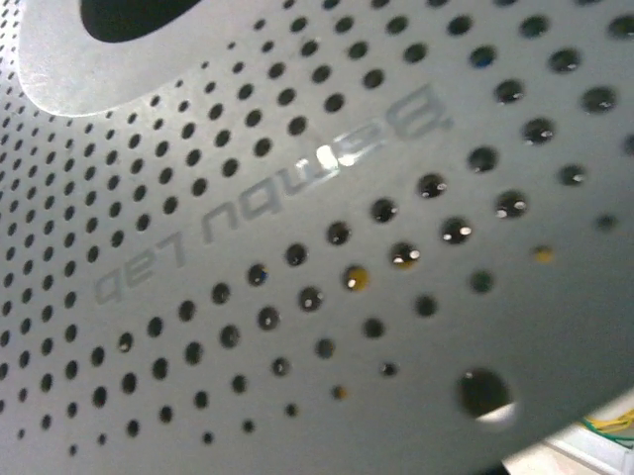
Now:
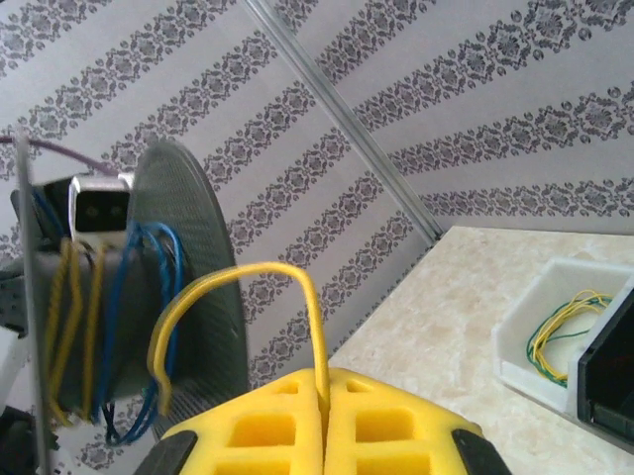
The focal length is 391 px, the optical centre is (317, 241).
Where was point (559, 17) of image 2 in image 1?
out of view
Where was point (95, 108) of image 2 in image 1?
out of view
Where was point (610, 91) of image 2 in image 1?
out of view
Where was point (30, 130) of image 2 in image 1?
out of view
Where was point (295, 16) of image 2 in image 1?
out of view
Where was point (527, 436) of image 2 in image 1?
out of view
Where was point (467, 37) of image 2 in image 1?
out of view
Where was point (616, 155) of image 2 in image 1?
out of view
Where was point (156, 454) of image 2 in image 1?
on the gripper
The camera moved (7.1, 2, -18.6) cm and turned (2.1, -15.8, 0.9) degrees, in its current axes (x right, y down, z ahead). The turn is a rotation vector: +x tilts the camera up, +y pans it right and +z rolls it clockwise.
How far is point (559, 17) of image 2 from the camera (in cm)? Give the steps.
Same point in image 1: out of view, so can't triangulate
Depth by eye: about 43.9 cm
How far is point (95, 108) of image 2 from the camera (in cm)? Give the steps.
Same point in image 1: out of view, so can't triangulate
Depth by eye: about 76.3 cm
